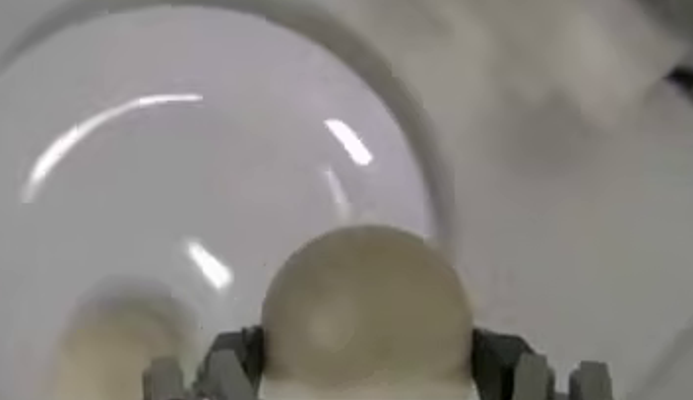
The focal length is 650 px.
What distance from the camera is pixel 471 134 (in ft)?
1.507

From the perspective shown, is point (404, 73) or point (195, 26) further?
point (404, 73)

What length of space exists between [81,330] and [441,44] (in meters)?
0.307

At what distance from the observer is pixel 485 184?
1.544 ft

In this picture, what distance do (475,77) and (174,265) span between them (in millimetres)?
242

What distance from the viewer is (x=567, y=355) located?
519 mm

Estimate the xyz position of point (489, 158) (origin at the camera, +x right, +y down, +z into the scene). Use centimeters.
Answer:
(10.3, -3.0, 46.7)

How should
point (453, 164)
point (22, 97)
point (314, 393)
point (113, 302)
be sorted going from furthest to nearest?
1. point (453, 164)
2. point (113, 302)
3. point (22, 97)
4. point (314, 393)

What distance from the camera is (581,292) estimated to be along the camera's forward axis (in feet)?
1.670

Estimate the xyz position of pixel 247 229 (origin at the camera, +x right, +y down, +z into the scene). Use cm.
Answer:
(-6.7, 2.0, 43.2)

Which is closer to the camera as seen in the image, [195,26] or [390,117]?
[195,26]

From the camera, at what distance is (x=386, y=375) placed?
211mm

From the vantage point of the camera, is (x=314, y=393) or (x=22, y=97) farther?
(x=22, y=97)

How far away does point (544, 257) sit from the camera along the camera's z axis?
495mm

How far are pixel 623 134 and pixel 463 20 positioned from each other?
155 mm

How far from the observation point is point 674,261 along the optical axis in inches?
20.54

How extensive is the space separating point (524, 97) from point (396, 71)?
98 mm

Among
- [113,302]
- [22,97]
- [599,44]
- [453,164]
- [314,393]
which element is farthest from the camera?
[453,164]

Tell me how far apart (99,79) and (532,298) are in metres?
0.348

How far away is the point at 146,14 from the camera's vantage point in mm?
376

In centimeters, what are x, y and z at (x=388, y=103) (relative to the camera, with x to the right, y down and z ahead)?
(2.9, -6.6, 44.1)

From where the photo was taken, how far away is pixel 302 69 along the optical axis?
1.335ft

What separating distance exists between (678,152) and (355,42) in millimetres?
271
